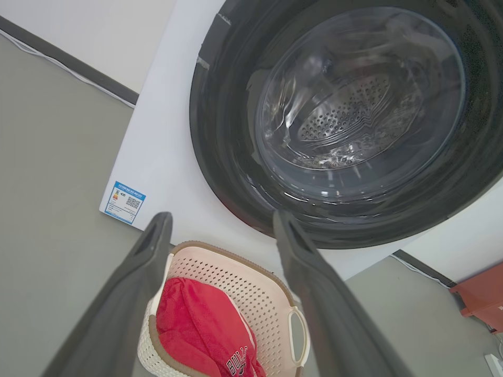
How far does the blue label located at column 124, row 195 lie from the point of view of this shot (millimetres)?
562 millimetres
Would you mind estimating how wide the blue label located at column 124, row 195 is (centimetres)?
7.2 centimetres
